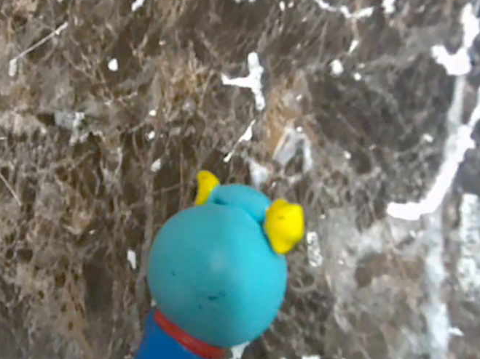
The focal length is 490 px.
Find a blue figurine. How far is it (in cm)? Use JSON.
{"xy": [216, 267], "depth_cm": 9.4}
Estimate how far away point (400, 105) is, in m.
0.111
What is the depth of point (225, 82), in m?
0.127
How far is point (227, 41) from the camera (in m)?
0.128
